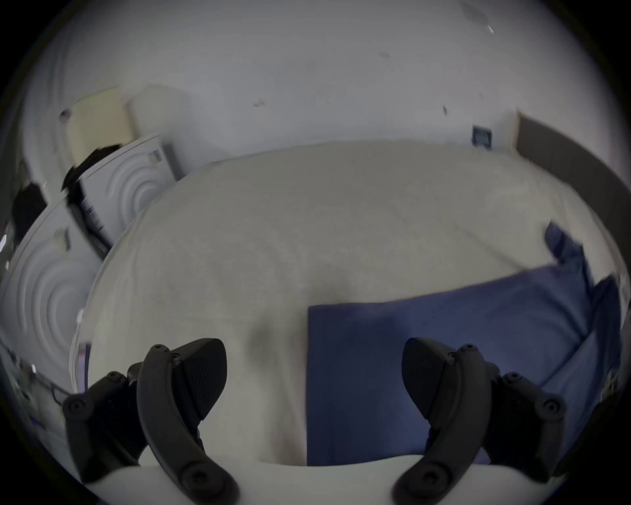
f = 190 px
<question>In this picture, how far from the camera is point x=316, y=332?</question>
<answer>around 17.6 cm</answer>
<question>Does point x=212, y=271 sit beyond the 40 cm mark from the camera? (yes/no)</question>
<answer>no</answer>
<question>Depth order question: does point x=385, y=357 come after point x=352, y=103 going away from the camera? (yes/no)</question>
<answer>no</answer>
